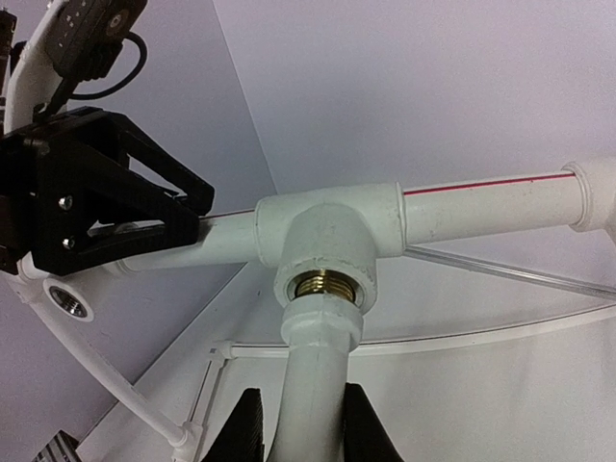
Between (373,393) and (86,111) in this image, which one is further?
(373,393)

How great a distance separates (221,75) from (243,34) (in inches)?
3.92

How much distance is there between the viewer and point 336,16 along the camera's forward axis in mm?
473

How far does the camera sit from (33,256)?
13.3 cm

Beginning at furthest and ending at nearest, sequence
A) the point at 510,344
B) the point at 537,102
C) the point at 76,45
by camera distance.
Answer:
the point at 510,344 > the point at 537,102 > the point at 76,45

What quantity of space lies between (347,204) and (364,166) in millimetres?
543

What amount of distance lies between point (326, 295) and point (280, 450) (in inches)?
1.87

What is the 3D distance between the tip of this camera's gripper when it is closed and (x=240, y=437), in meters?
0.032

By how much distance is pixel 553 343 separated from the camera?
403mm

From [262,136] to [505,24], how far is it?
563 mm

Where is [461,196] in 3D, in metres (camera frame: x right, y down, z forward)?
(0.067, -0.015, 0.127)

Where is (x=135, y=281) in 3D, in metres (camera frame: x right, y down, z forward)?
(-0.313, 0.093, 0.569)

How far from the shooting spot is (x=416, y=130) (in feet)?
1.757

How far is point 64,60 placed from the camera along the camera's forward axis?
4.26 inches

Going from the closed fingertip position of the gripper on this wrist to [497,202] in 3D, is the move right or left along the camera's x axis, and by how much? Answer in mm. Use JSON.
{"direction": "right", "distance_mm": 80}

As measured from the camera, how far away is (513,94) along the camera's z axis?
0.397 metres

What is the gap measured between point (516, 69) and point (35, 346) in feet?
2.884

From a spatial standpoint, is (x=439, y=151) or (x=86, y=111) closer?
(x=86, y=111)

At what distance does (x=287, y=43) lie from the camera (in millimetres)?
558

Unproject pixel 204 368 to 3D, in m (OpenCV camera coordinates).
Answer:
(-0.168, 0.236, 0.528)

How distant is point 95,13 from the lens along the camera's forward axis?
0.327 feet

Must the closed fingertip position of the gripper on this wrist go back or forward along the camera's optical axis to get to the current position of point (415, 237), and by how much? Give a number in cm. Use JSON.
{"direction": "forward", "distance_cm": 3.7}

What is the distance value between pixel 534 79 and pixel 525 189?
398 millimetres

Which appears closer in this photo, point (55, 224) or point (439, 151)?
point (55, 224)

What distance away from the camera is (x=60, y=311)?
0.842 ft

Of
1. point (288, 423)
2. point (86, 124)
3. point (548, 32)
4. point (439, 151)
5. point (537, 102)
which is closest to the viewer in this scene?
point (288, 423)

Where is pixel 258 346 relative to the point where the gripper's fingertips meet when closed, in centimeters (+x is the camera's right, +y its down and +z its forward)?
(-7.6, 14.6, 45.0)
